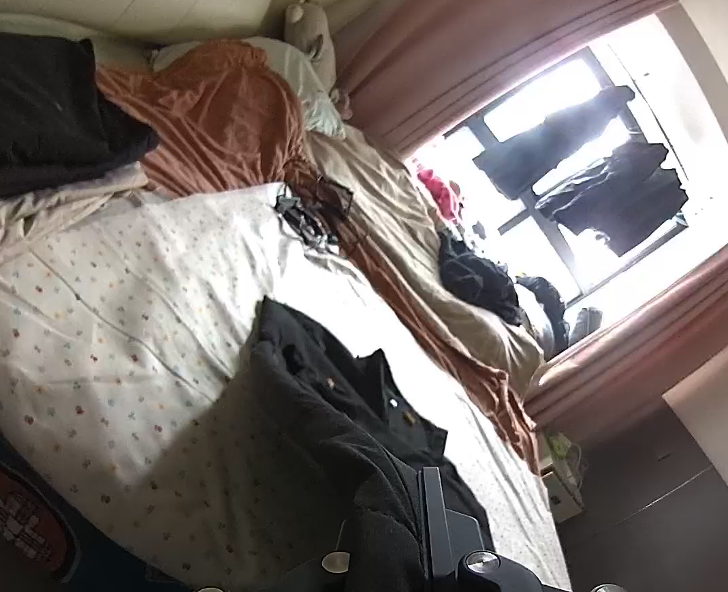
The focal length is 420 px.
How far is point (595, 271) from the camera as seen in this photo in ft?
8.886

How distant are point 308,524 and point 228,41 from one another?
1.149m

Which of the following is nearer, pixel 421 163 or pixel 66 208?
pixel 66 208

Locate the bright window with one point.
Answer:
[594,156]

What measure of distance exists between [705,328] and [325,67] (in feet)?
7.280

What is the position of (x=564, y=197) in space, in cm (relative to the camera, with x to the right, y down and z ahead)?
(112.6, -61.0, 218.6)

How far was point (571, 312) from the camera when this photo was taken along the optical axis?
2.238 meters

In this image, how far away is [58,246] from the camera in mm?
330

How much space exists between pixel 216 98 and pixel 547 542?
1394 mm

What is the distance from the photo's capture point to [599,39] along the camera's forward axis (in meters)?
1.417

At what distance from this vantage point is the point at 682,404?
1.802 m

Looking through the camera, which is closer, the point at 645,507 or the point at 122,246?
the point at 122,246

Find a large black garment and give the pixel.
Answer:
(328, 401)

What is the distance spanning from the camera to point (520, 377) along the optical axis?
5.144ft

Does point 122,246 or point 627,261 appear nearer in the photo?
point 122,246

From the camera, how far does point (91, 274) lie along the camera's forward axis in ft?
1.158

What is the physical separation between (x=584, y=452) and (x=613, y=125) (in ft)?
6.792

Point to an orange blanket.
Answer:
(226,108)

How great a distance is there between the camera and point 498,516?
78.8 cm

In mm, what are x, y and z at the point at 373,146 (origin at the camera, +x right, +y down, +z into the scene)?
(28, -607, 1619)
